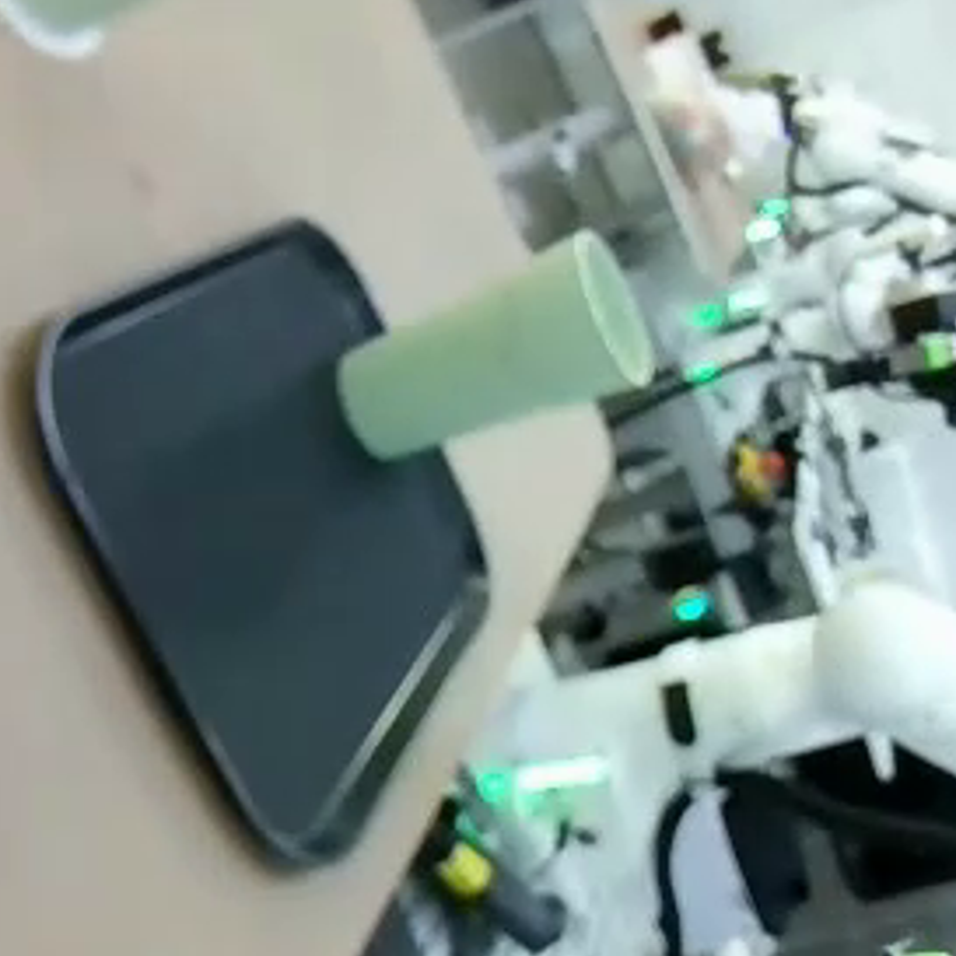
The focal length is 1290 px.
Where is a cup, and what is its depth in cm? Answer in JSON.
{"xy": [555, 337], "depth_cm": 65.0}
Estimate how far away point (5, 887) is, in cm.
39.8
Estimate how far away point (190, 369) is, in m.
0.590
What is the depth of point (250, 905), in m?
0.508
